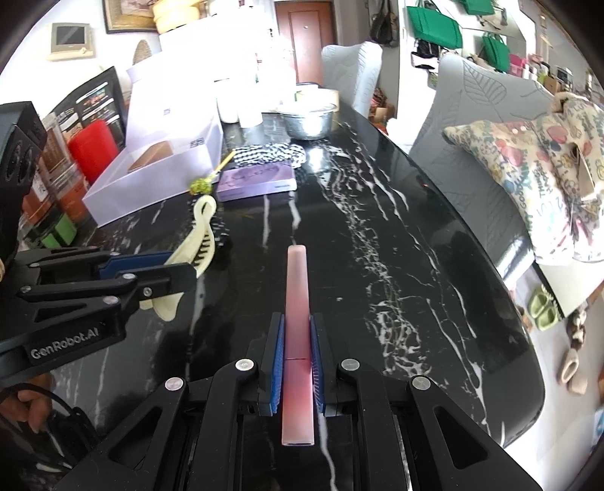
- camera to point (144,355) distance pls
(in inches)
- About 6 in.
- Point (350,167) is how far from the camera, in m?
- 0.28 m, roughly.
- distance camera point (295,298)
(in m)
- I'd say 0.13 m.
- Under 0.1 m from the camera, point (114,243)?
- No
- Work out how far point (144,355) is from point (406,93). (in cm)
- Around 220 cm, point to point.
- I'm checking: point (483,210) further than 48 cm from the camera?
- No
